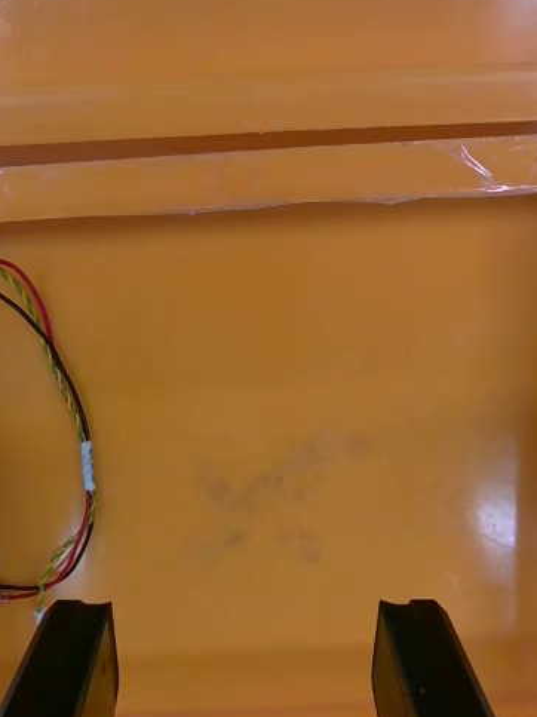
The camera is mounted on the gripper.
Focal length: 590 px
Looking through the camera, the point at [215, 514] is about 274 millimetres away.
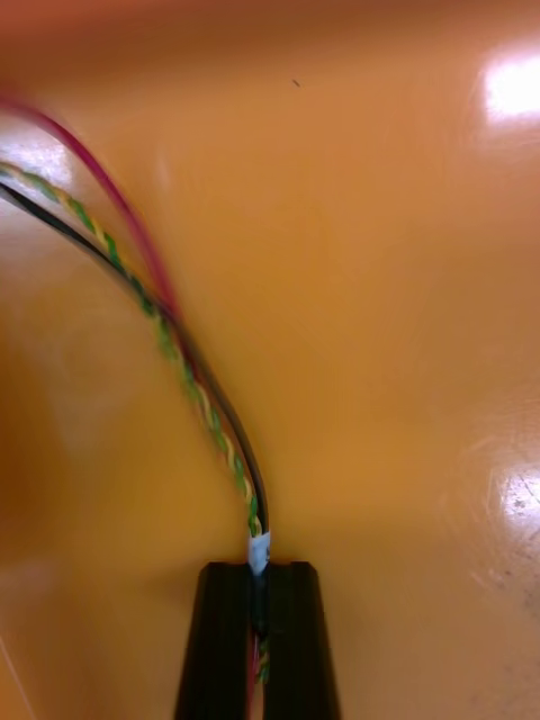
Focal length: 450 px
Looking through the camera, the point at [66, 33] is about 72 millimetres away.
